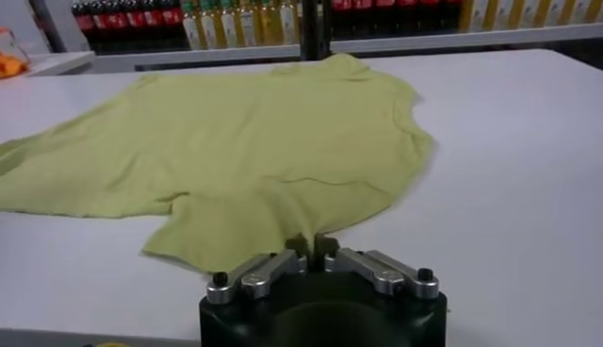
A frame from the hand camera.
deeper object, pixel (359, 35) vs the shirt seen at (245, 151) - Pixel (359, 35).
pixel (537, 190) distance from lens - 27.3 cm.
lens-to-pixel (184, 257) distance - 23.9 cm.
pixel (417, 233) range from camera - 24.6 cm.
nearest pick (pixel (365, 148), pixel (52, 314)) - Pixel (52, 314).
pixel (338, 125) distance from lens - 38.5 cm.
